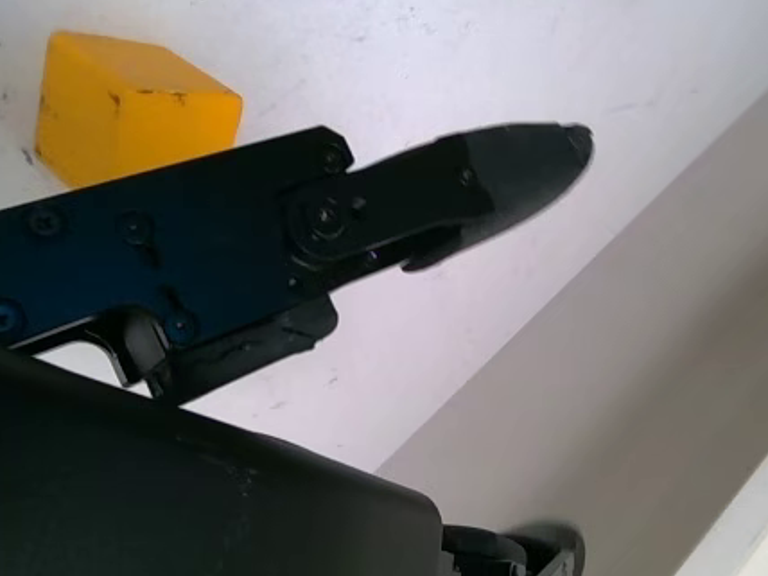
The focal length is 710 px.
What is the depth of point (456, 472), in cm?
73.2
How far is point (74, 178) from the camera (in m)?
0.247
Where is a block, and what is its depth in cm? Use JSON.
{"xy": [131, 106], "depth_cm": 21.9}
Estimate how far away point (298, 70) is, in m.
0.326
